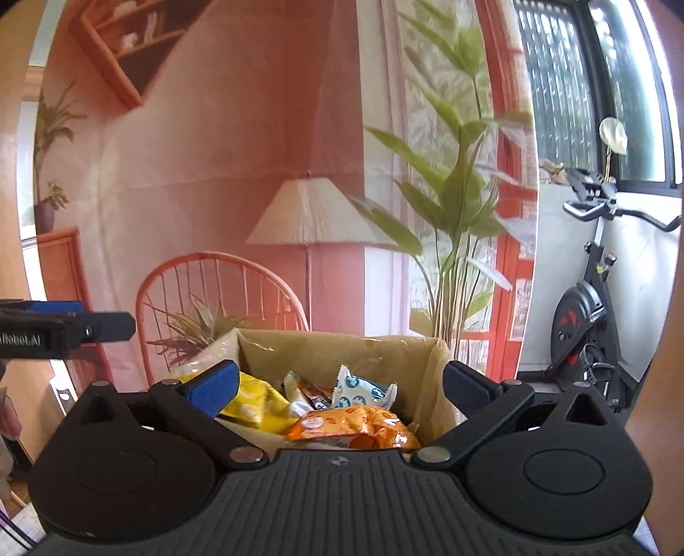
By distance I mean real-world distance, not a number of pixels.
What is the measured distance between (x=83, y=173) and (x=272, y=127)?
0.454 meters

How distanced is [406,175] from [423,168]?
3.5 centimetres

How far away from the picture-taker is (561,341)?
1.188 meters

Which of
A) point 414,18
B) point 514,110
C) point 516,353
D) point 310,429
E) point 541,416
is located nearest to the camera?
point 541,416

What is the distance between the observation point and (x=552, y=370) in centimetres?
122.5

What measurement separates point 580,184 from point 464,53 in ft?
2.779

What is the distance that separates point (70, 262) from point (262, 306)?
1.639 feet

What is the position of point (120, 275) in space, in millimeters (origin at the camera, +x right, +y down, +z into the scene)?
(-477, -20, 582)

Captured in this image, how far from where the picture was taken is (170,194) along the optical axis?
0.543 meters

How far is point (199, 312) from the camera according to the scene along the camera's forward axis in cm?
60.9

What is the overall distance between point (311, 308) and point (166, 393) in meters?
0.538

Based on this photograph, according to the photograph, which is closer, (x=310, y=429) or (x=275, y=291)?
(x=310, y=429)

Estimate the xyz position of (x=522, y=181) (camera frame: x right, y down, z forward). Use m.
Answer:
(0.378, -0.210, 0.556)

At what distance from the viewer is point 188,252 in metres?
0.575

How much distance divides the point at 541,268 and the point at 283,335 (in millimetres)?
1444

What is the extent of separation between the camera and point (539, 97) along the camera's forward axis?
1.323 meters

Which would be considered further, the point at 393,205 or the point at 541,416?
the point at 393,205

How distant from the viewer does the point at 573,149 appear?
1337mm

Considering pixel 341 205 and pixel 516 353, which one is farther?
pixel 516 353

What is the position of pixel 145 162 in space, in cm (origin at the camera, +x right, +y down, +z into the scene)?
(-38.6, -24.4, 52.3)

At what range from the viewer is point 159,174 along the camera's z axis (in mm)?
531

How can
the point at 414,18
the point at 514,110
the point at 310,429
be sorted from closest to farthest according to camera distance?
the point at 310,429
the point at 414,18
the point at 514,110

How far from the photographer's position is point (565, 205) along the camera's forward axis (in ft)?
2.876
